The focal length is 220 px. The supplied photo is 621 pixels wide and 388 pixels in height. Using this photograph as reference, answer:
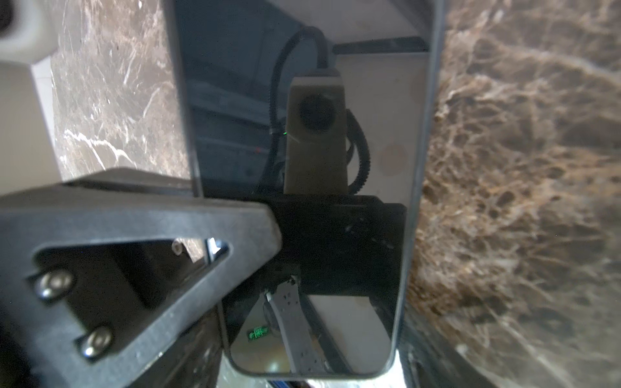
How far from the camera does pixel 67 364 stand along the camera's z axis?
0.064 meters

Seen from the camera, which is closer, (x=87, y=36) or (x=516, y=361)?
(x=516, y=361)

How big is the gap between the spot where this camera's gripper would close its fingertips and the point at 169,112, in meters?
0.189

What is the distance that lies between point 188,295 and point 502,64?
4.84 inches

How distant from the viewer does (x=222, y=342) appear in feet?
0.295

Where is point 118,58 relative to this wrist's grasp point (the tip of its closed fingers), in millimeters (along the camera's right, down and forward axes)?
(-202, -183, 136)

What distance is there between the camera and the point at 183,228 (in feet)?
0.211

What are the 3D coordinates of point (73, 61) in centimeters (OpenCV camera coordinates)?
(-34.2, -17.7, 31.4)

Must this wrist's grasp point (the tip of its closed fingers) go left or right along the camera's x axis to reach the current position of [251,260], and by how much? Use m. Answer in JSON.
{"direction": "left", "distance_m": 0.018}

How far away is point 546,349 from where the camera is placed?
0.237 feet

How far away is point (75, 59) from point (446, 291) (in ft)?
1.637

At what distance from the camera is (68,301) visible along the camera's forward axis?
6.3 cm

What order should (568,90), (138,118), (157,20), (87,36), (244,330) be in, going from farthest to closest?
(87,36) > (138,118) > (157,20) > (244,330) > (568,90)

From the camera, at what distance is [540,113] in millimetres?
68

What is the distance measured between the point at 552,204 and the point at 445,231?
0.030m

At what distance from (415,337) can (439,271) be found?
0.085ft

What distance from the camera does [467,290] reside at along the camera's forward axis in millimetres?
83

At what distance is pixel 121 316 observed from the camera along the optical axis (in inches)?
2.90

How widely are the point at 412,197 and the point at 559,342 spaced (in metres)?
0.062

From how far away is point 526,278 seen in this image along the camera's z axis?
73 mm

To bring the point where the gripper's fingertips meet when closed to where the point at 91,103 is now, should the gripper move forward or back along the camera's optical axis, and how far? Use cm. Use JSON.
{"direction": "forward", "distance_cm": 19.7}

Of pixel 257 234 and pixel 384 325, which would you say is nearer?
pixel 257 234

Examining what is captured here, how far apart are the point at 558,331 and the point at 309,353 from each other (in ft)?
0.286

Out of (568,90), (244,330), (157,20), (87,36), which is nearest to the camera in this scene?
(568,90)

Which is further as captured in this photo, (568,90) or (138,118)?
(138,118)

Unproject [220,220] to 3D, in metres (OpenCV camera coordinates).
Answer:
(-0.027, 0.008, 0.066)

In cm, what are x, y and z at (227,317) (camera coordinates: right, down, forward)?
(-3.3, 4.6, 8.6)
